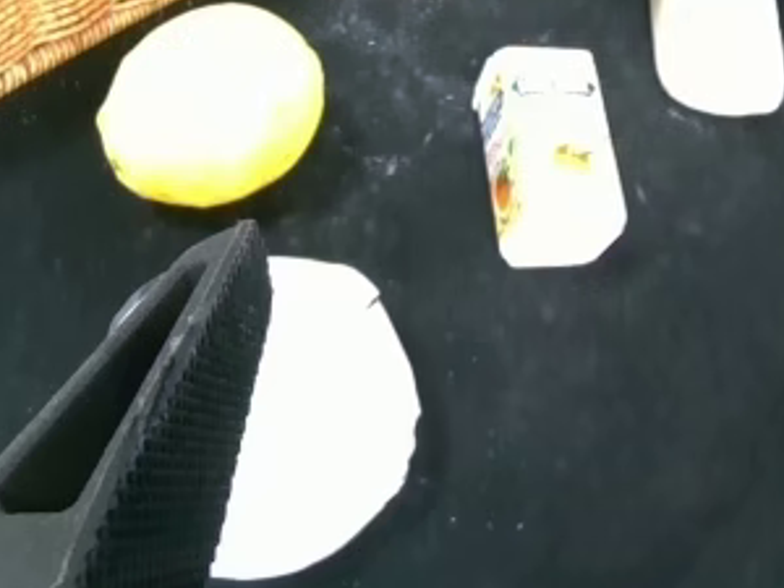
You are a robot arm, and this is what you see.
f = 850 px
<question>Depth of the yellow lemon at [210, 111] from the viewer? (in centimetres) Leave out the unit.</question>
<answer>28.0</answer>
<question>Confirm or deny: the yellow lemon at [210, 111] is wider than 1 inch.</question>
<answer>Yes.</answer>
